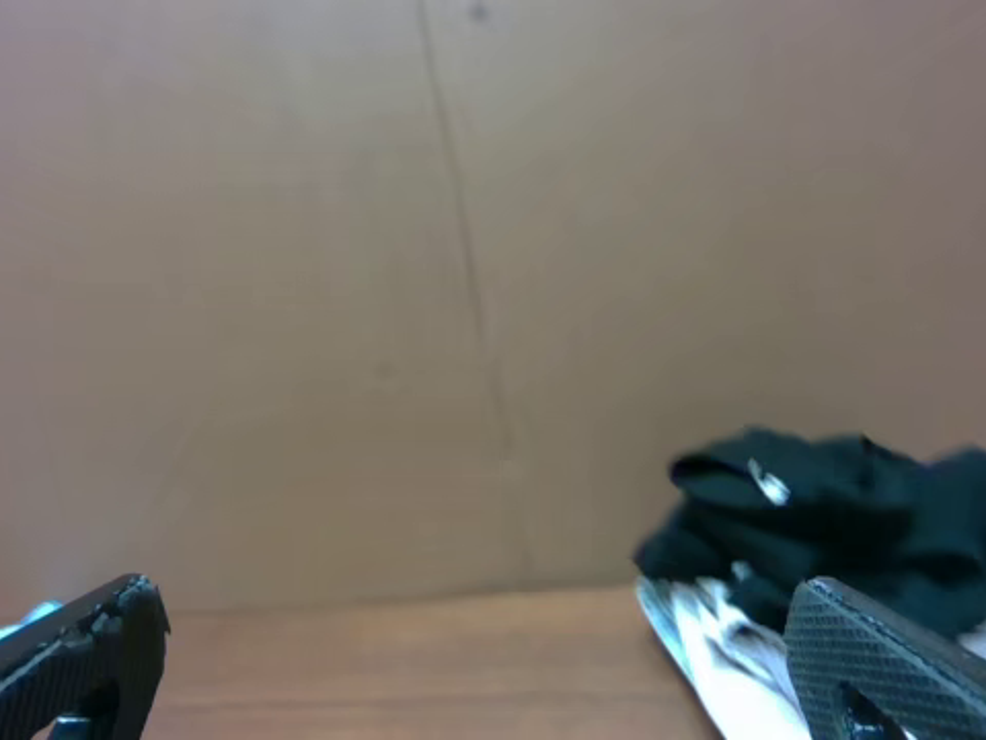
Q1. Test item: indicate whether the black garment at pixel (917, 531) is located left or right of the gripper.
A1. Right

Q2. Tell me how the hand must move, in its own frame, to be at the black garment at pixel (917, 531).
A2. Right by 26.1 cm, down by 18.0 cm and forward by 24.6 cm

